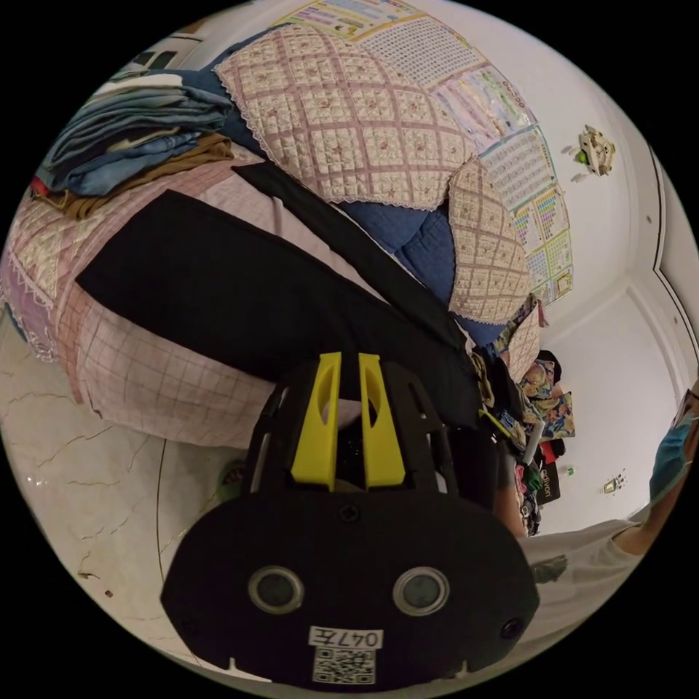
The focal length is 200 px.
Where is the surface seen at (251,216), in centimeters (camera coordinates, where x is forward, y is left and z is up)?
(48.3, 29.7, 41.2)

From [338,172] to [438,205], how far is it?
0.780m

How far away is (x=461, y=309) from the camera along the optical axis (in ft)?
5.438

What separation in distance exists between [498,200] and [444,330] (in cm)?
128.1

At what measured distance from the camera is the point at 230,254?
1.230 ft

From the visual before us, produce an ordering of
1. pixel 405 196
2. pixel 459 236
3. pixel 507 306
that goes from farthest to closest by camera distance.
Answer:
1. pixel 507 306
2. pixel 459 236
3. pixel 405 196

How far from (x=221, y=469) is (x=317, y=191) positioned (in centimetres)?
169.6

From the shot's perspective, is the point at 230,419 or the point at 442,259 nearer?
the point at 230,419

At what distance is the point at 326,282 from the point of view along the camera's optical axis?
22.38 inches

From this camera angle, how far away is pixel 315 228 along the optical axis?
2.195 feet

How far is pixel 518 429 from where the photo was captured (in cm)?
164.9

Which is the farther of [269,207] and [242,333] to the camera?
[269,207]

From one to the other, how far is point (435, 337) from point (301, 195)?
0.950 meters

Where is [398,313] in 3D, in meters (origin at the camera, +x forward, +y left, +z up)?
(0.847, -0.199, 0.181)

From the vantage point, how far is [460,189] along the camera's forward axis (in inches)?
41.25

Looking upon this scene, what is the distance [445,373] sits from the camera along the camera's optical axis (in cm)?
96.3

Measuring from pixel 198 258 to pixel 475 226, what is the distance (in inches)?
68.04

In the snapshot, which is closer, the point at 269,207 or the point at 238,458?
the point at 269,207

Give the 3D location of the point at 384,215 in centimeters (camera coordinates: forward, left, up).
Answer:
(105.7, -19.9, 84.5)

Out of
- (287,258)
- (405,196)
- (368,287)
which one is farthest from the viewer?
(405,196)

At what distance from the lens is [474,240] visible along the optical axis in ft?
4.177

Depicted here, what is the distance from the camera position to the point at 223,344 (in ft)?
1.080

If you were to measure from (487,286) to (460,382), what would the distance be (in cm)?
108.1
